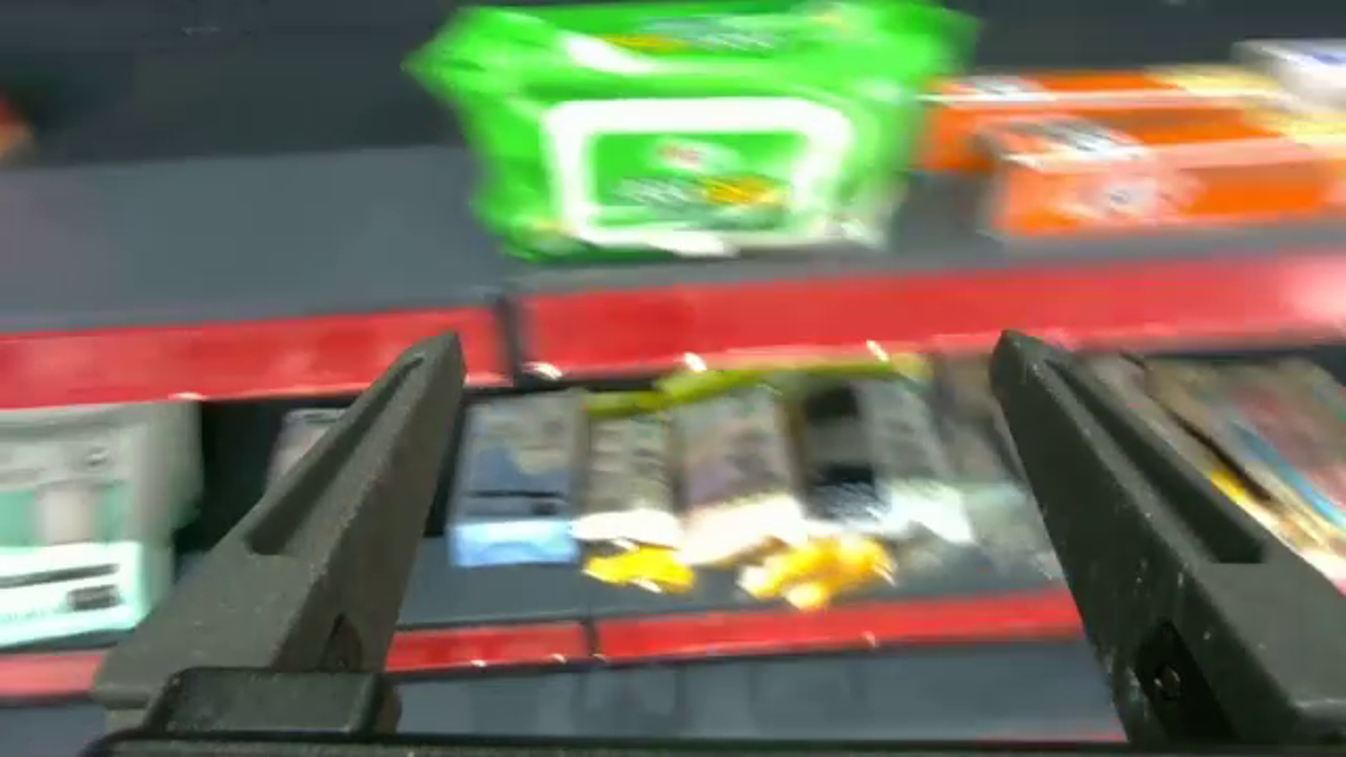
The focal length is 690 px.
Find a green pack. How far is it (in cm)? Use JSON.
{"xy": [688, 127], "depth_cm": 27.6}
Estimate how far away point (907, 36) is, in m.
0.269
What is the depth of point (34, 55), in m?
0.525
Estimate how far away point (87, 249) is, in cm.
36.8
